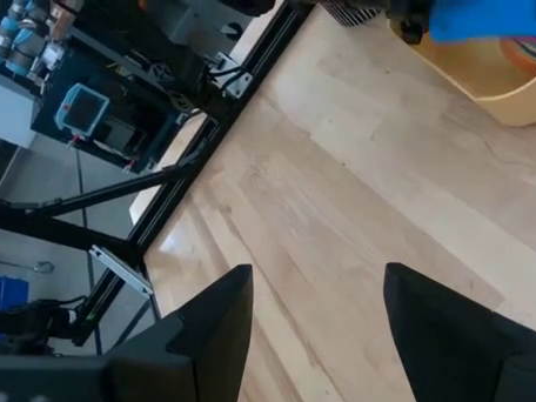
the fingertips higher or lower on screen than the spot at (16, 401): higher
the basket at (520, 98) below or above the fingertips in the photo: above
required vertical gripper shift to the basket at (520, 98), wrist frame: 37 mm up
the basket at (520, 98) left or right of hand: right
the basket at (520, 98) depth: 308 mm
